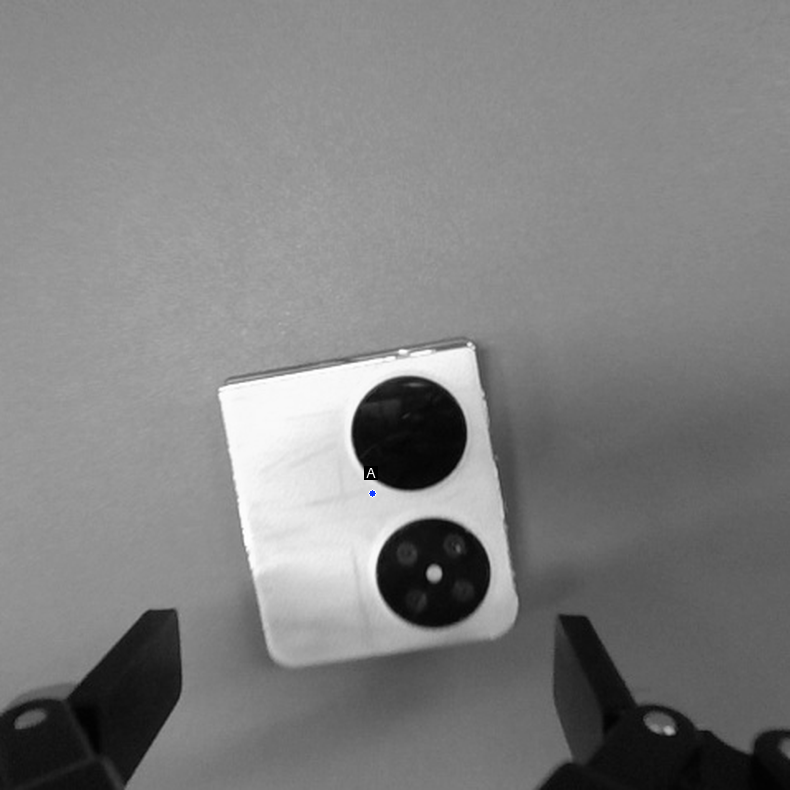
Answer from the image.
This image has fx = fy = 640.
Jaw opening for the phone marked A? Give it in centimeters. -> 7.3
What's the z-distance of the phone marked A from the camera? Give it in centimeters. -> 17.8
